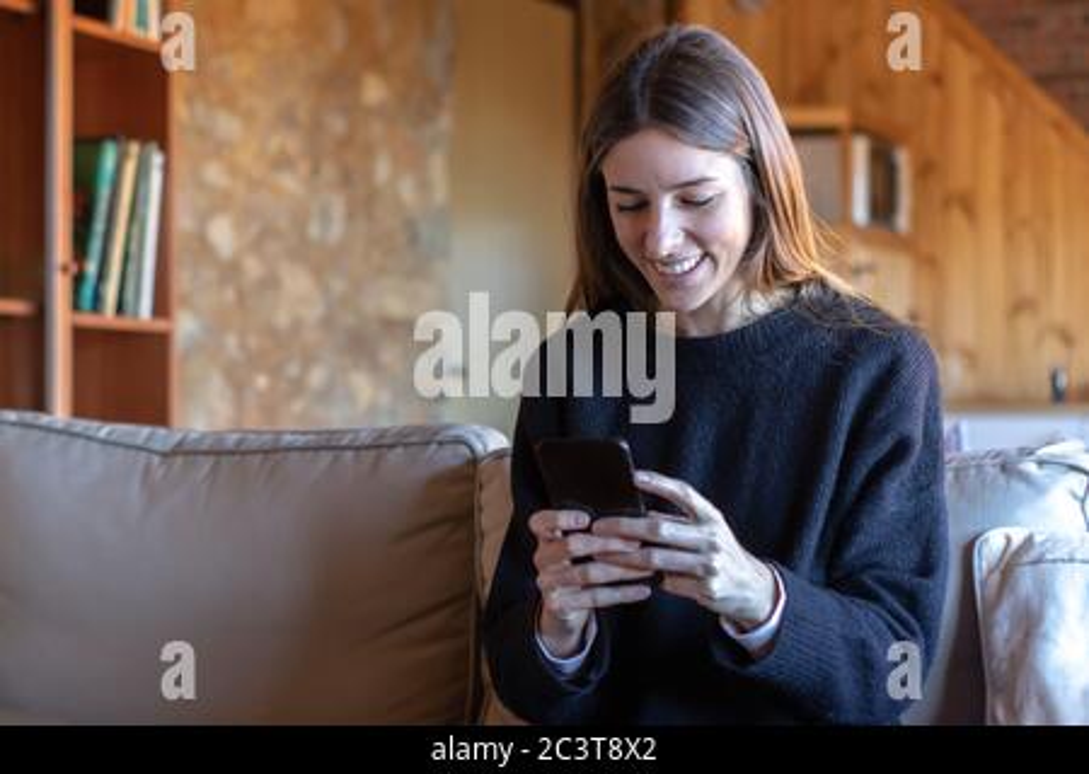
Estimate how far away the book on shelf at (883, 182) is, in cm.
473.4
